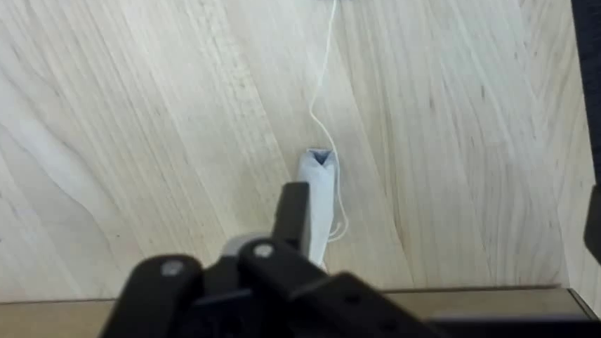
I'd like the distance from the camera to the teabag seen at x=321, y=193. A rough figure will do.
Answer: ~24 cm
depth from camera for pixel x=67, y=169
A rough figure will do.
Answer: ~25 cm
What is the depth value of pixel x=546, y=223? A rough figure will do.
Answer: ~27 cm
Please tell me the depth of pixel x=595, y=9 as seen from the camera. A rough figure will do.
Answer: ~107 cm
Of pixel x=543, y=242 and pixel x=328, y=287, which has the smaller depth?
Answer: pixel x=328, y=287
